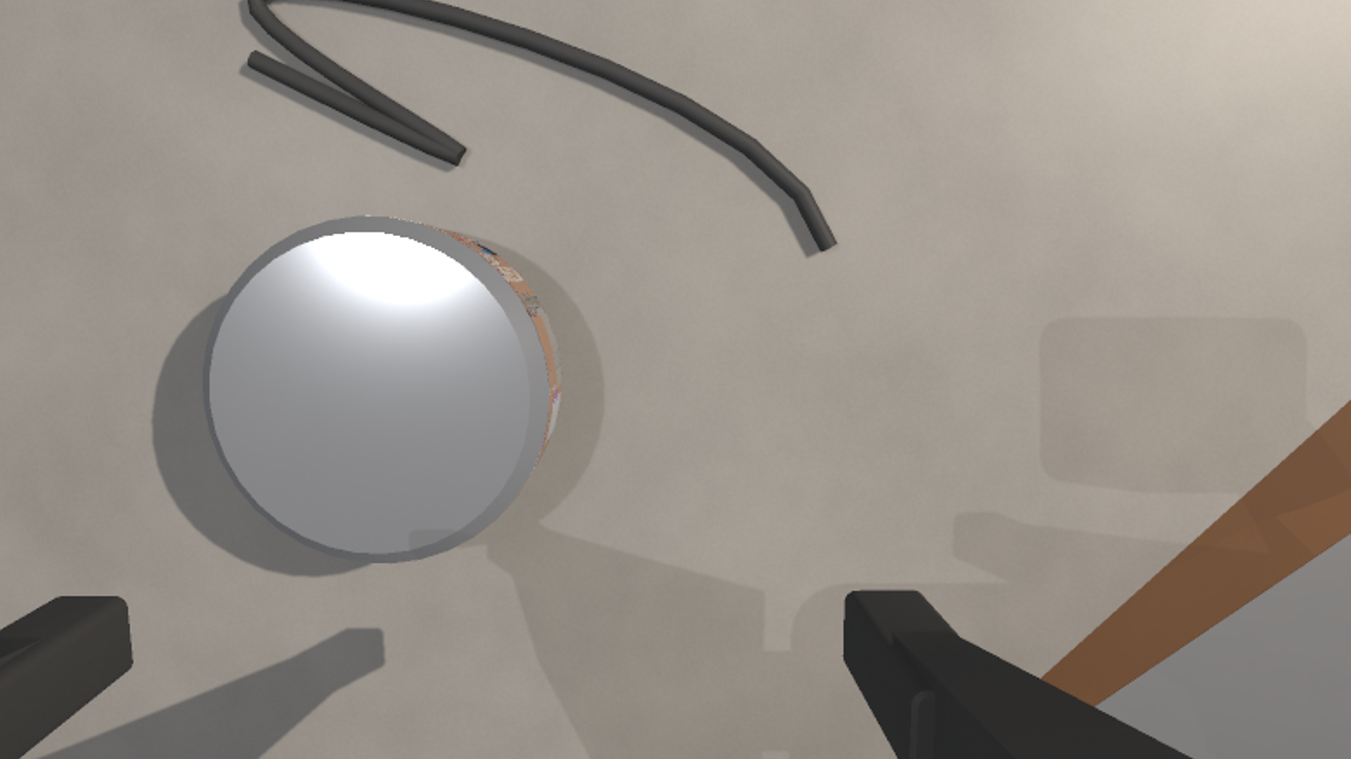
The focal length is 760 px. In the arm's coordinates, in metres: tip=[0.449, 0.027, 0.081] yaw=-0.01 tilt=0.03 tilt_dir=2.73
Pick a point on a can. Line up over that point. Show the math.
Can: at (380, 387)
Spot straight below the gripper: (568, 448)
Offset right in the picture: about -0.040 m
Offset up in the picture: about 0.024 m
Picture right, in the arm's axes = (cos(yaw), sin(yaw)) = (cos(-0.01), sin(-0.01)) = (1.000, -0.010)
Picture up, in the arm's axes = (-sin(yaw), cos(yaw)) = (0.010, 1.000)
Move = offset right * picture right + offset up * picture up = -0.040 * (1.000, -0.010) + 0.024 * (0.010, 1.000) = (-0.040, 0.024) m
Target = tip + move = (0.449, 0.027) + (-0.040, 0.024) = (0.409, 0.051) m
Distance to move = sqrt((-0.040)^2 + 0.024^2) = 0.047 m
Lined up before moving (within 0.02 m)? 0.047 >= 0.02, so no
